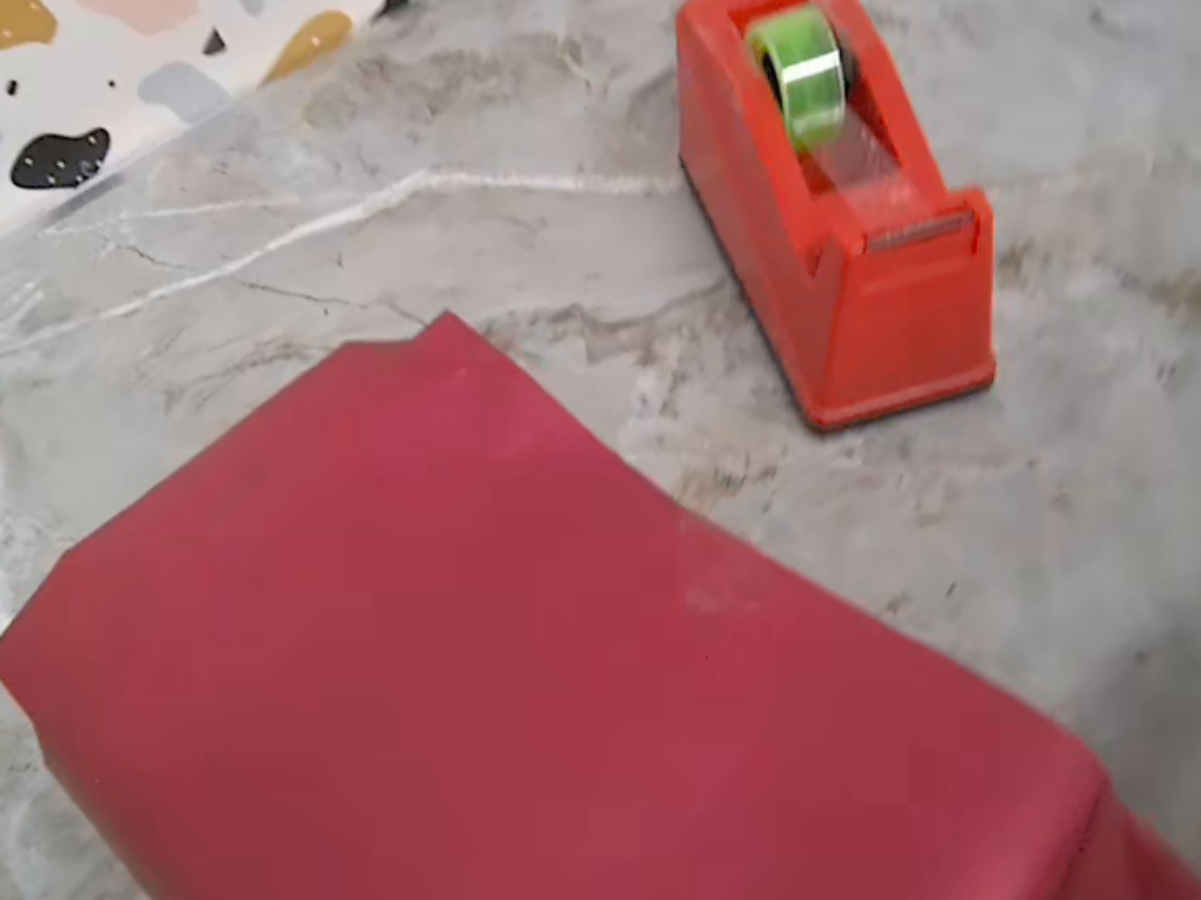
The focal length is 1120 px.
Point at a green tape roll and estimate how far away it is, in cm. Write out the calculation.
Location: (795, 46)
Opposite edges: (781, 12), (834, 138)
Apparent size = √((834 − 781)² + (138 − 12)²) = 137 px
Physical size ≈ 4.3 cm
Depth = focal length × physical size ÷ apparent size = 1120 × 4.3 ÷ 137 = 35.2 cm
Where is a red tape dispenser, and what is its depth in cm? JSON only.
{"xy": [852, 235], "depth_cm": 31.7}
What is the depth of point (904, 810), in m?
0.20
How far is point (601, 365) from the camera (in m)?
0.40
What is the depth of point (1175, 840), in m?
0.27
